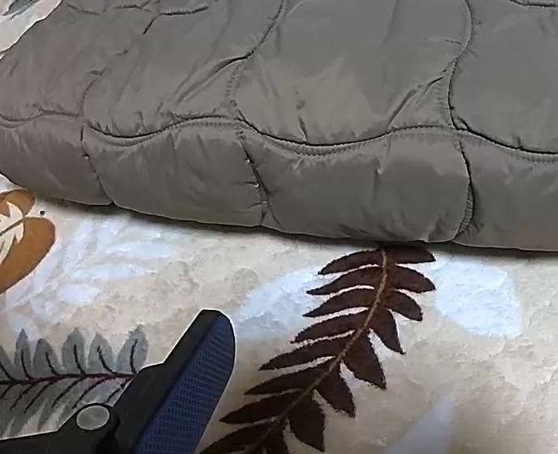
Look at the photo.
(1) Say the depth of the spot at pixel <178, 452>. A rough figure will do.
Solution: approximately 88 millimetres
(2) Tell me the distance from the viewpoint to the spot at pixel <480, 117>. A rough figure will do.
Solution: approximately 192 millimetres
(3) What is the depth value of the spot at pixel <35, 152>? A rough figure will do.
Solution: approximately 268 millimetres
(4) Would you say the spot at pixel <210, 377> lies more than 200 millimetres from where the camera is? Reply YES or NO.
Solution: NO
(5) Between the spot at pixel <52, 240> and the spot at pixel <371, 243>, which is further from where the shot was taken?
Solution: the spot at pixel <52, 240>
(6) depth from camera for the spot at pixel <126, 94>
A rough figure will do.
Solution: approximately 243 millimetres
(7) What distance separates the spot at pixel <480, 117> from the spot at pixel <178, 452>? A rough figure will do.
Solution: approximately 174 millimetres
